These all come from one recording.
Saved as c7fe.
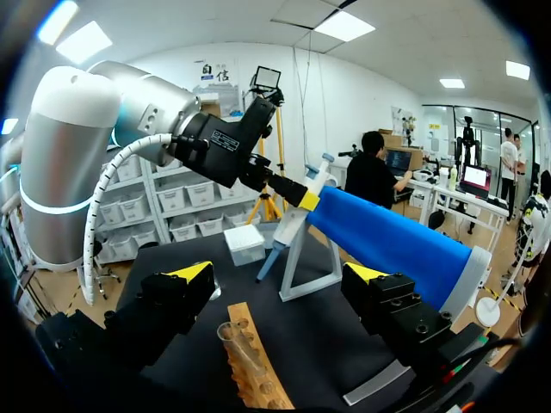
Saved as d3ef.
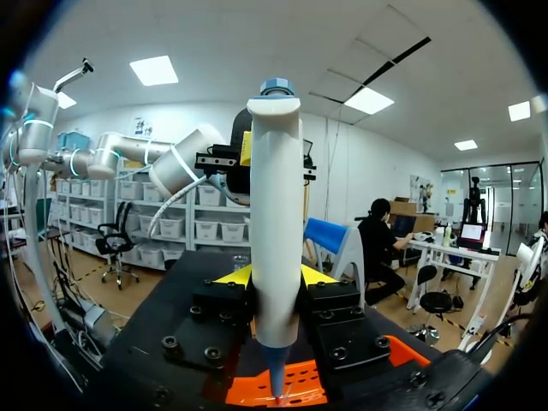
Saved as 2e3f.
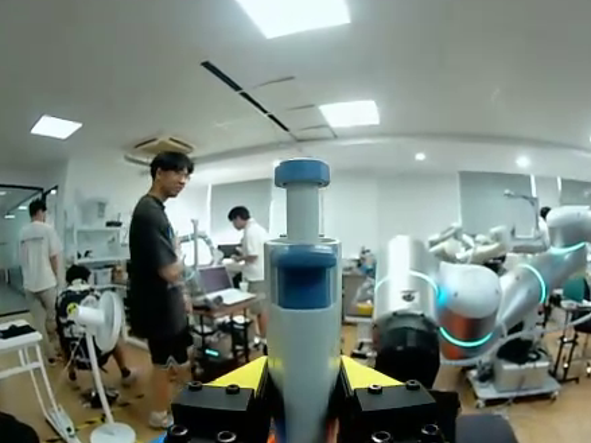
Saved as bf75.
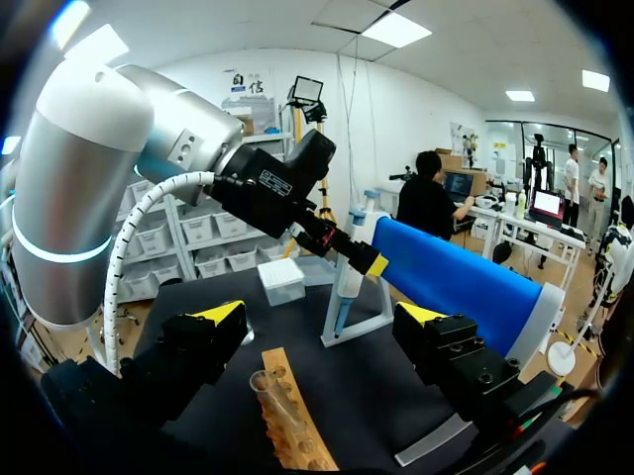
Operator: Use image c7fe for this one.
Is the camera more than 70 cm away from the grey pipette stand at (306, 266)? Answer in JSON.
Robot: {"result": false}
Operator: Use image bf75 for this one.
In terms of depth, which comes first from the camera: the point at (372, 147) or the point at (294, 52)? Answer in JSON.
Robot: {"result": "point at (294, 52)"}
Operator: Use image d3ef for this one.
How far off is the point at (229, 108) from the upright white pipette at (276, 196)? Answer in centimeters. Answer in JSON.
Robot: {"result_cm": 300.5}
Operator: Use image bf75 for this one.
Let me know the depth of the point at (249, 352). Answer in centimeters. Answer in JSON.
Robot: {"result_cm": 36.0}
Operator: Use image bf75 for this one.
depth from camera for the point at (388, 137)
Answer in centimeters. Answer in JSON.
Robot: {"result_cm": 267.6}
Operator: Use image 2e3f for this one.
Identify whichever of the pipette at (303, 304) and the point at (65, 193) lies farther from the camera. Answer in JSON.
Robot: {"result": "point at (65, 193)"}
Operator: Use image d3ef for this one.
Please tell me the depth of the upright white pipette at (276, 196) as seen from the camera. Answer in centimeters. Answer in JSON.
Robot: {"result_cm": 7.8}
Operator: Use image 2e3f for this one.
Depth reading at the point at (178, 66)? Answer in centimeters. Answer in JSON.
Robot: {"result_cm": 197.9}
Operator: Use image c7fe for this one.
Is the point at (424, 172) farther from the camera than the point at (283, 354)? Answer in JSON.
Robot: {"result": true}
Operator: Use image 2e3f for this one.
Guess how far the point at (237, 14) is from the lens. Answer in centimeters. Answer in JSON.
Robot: {"result_cm": 145.9}
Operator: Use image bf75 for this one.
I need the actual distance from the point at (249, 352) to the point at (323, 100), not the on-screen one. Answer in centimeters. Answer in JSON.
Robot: {"result_cm": 260.3}
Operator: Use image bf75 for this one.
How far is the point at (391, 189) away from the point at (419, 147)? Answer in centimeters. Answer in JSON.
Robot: {"result_cm": 141.3}
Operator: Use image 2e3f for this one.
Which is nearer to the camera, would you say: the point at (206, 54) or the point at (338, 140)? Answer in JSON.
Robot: {"result": "point at (206, 54)"}
